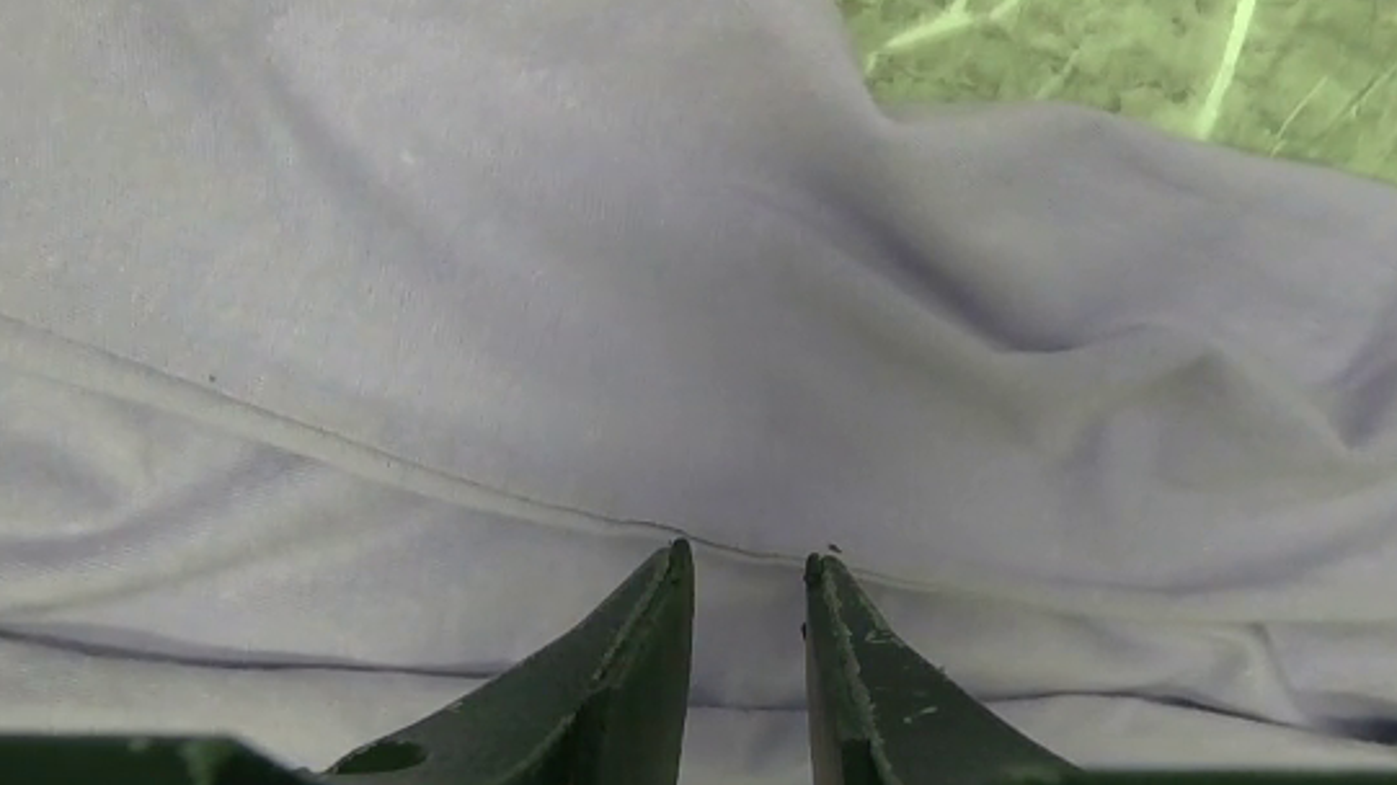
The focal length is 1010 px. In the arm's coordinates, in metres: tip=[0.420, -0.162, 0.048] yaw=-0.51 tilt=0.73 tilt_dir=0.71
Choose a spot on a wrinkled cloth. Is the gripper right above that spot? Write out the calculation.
Wrinkled cloth: pixel (455, 228)
Where the gripper would land: (711, 530)
Offset right in the picture ≈ -0.038 m
Offset up in the picture ≈ 0.050 m
Picture right, in the arm's axes = (cos(yaw), sin(yaw)) = (cos(-0.51), sin(-0.51)) = (0.873, -0.488)
Picture up, in the arm's axes = (-sin(yaw), cos(yaw)) = (0.488, 0.873)
Move = offset right × picture right + offset up × picture up = -0.038 × (0.873, -0.488) + 0.050 × (0.488, 0.873) = (-0.009, 0.062) m
Goal = tip + move = (0.420, -0.162) + (-0.009, 0.062) = (0.411, -0.100) m
Length of the move = √((-0.009)² + 0.062²) = 0.063 m
Lined up (within 0.02 m)? 0.063 ≥ 0.02, so no
